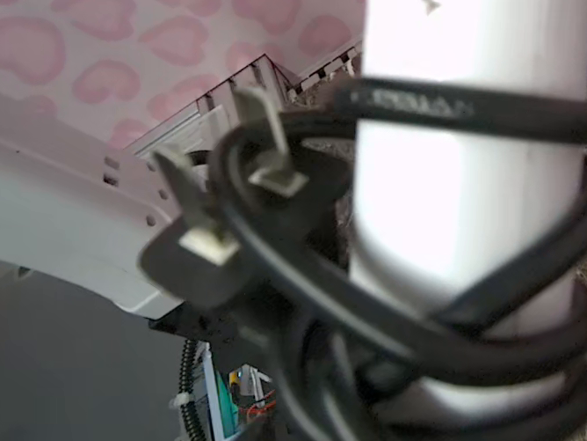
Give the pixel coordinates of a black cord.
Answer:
(447,339)

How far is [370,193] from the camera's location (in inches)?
3.49

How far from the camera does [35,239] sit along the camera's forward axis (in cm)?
33.1

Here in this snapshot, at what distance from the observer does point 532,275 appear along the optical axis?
79 mm

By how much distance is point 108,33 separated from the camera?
0.642 m

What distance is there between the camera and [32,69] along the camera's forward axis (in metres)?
0.657

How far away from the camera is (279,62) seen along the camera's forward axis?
0.701m

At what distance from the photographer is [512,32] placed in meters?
0.071
